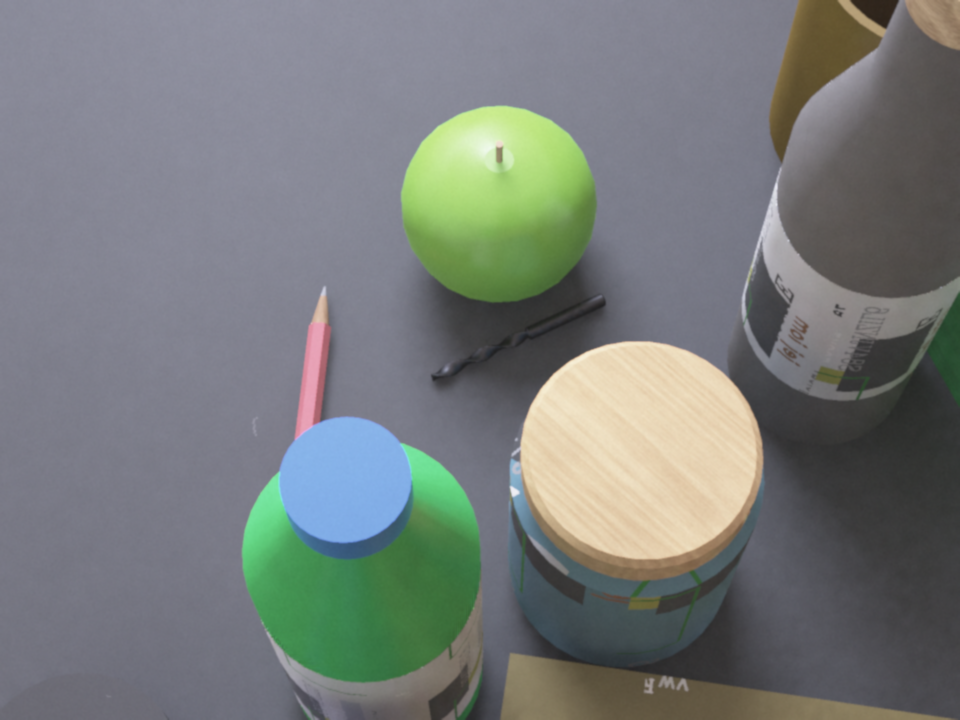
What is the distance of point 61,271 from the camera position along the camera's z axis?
0.62 m

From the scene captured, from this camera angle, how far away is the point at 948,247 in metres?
0.47

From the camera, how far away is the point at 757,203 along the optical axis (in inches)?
24.82

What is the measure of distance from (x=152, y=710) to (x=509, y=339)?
0.559ft

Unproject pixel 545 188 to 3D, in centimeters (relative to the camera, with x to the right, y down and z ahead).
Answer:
(2.1, -5.5, 56.9)

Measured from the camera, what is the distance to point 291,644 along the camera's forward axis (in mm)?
443

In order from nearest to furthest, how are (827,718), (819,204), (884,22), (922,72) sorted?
1. (922,72)
2. (819,204)
3. (827,718)
4. (884,22)

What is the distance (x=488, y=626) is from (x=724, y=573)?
10.1 cm

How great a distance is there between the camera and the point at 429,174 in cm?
57.6

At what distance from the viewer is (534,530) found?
492 mm

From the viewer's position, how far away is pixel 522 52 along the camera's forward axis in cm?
65.6

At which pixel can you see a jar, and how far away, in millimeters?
[631, 502], 476 millimeters

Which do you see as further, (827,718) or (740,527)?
(827,718)

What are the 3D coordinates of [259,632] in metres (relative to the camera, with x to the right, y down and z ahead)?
(-0.071, 0.087, 0.571)

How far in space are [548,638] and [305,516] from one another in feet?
0.59

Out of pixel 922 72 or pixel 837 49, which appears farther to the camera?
pixel 837 49

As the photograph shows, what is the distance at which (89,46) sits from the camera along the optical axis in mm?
658

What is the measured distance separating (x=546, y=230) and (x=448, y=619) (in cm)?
16.8

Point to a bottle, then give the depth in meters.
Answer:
(368, 577), 0.421 meters
